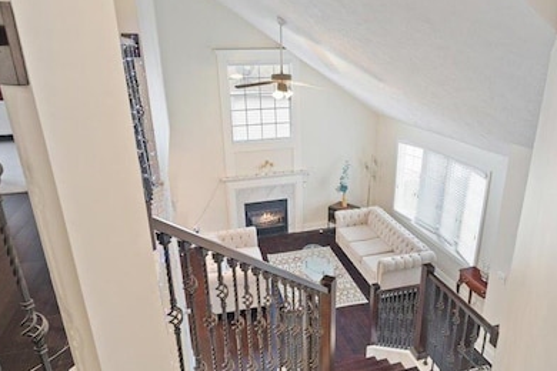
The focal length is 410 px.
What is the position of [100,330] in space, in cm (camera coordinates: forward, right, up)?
(117, -49, -41)

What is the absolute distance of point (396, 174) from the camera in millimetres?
7864

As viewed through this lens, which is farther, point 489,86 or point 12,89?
point 489,86

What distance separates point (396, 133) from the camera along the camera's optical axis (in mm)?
7813

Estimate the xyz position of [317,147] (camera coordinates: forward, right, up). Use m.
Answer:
(8.24, 0.83, 0.76)

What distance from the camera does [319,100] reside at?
26.2 feet

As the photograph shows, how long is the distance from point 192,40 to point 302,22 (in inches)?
130

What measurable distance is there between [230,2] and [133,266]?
5851mm

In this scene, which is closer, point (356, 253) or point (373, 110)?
point (356, 253)

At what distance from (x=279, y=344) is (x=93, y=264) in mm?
1480

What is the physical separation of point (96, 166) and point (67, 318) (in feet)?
1.49

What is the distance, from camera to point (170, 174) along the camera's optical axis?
291 inches

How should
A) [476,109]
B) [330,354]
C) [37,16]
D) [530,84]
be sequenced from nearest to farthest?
[37,16] → [530,84] → [330,354] → [476,109]

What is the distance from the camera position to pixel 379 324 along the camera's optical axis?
528cm

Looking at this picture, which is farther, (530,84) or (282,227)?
(282,227)

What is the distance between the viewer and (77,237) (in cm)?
107

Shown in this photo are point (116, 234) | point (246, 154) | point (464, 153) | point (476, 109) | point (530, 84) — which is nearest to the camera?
point (116, 234)

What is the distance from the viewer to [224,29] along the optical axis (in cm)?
719

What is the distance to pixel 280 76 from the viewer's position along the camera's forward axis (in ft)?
17.5

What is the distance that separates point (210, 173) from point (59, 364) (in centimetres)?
649

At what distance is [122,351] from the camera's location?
122 centimetres

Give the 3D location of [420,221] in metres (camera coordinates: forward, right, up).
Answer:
(7.22, 2.61, -0.67)

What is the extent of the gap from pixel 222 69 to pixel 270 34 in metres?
1.05
